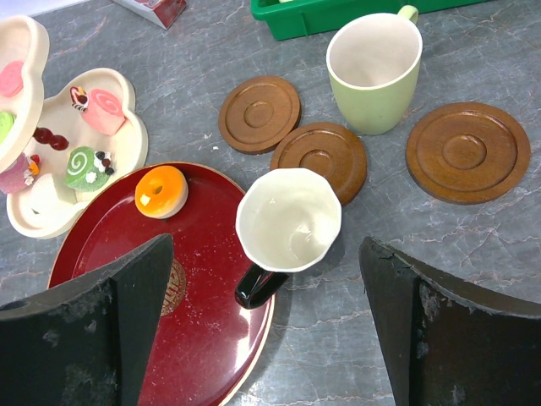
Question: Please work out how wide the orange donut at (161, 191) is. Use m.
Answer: ~0.068 meters

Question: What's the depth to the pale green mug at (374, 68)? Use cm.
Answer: ~34.8 centimeters

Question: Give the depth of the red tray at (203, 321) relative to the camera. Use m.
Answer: ~0.363 meters

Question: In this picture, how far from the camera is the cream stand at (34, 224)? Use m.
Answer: ~0.484 meters

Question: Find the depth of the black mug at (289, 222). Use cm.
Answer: ~26.6 centimeters

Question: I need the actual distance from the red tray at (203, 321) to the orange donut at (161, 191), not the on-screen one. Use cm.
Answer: ~15.9 centimeters

